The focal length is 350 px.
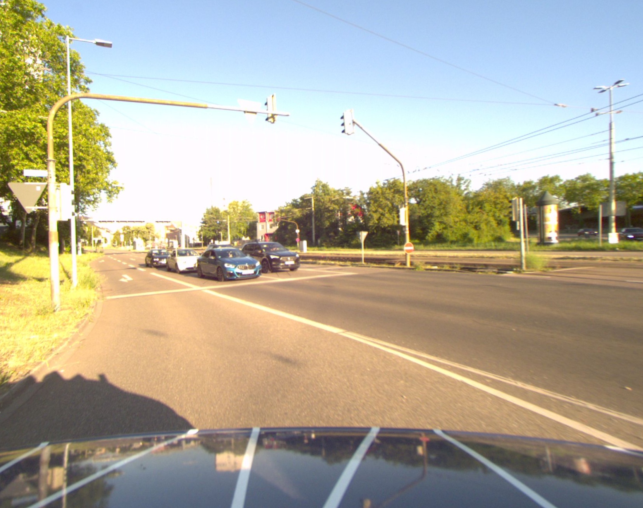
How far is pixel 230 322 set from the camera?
7.39 metres

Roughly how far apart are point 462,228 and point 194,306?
182ft

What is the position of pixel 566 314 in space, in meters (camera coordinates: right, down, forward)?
(4.77, 1.21, 8.19)

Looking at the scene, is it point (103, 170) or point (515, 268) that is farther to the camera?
point (103, 170)

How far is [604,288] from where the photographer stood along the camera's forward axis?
39.3 feet

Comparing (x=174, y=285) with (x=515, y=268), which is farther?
(x=515, y=268)

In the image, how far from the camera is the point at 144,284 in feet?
49.7

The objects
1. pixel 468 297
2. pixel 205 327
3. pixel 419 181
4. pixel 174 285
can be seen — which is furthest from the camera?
pixel 419 181

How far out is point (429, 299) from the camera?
33.3 feet

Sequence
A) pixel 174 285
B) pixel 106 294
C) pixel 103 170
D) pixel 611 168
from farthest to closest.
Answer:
pixel 103 170
pixel 611 168
pixel 174 285
pixel 106 294

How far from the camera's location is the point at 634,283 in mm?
13051

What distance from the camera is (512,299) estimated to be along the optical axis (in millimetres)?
10098

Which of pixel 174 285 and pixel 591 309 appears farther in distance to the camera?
pixel 174 285

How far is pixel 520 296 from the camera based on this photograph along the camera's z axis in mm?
10650

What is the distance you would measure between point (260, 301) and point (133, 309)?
363 cm

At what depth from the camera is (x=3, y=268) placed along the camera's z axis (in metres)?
15.3

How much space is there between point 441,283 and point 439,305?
4.57m

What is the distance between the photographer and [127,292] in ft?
41.2

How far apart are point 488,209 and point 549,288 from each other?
60.3 meters

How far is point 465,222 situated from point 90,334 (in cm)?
6266

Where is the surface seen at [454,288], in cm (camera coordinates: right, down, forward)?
(402, 109, 1225)

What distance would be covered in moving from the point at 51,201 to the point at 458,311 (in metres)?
9.65

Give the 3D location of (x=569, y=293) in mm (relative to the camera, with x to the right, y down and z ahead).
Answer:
(6515, 1067, 11027)
